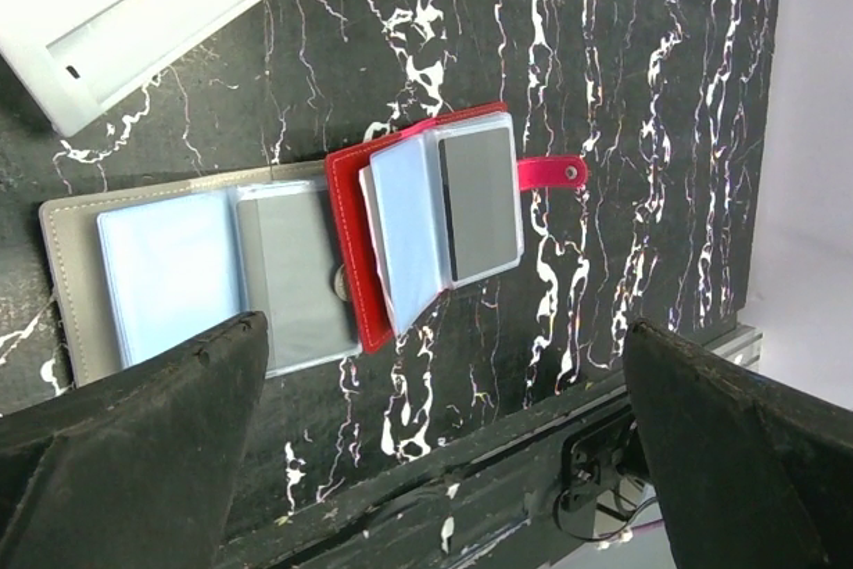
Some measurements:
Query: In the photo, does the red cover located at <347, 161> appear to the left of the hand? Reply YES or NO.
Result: YES
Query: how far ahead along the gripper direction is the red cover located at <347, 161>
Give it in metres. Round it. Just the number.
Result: 0.14
